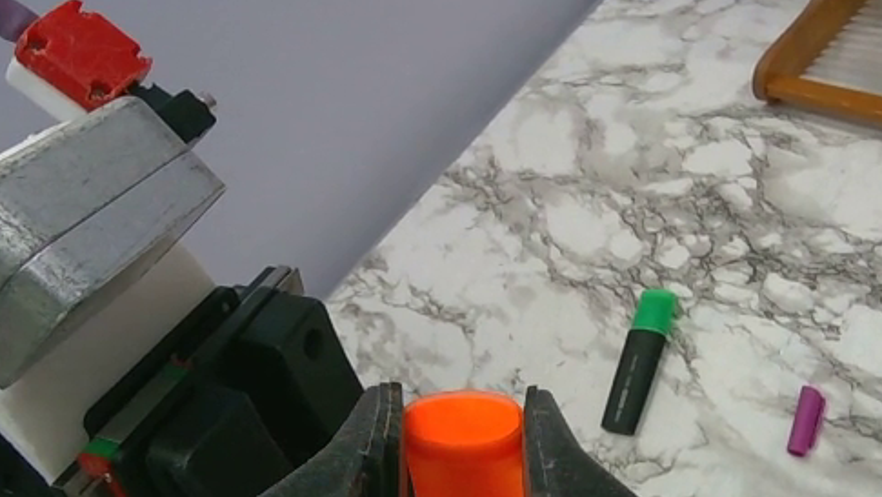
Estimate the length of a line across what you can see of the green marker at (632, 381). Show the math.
True span ≈ 10.7 cm
Edge pixels: (616, 433), (662, 291)
Span in the image = √((662 - 616)² + (433 - 291)²) = 149 px
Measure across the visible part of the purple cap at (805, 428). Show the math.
True span ≈ 4.2 cm
Edge pixels: (799, 456), (815, 389)
Span in the image = √((815 - 799)² + (456 - 389)²) = 69 px
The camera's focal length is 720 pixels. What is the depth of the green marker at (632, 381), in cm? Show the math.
Distance from the camera = focal length · true span / span in the image = 720 · 10.7 / 149 = 51.7 cm
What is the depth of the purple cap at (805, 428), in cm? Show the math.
Distance from the camera = focal length · true span / span in the image = 720 · 4.2 / 69 = 43.8 cm
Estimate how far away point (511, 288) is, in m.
0.600
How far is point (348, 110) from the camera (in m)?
0.701
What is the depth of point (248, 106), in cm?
64.0
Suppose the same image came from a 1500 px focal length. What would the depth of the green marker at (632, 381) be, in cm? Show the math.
Distance from the camera = focal length · true span / span in the image = 1500 · 10.7 / 149 = 107.7 cm
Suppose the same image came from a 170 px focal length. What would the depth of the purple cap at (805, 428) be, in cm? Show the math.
Distance from the camera = focal length · true span / span in the image = 170 · 4.2 / 69 = 10.3 cm
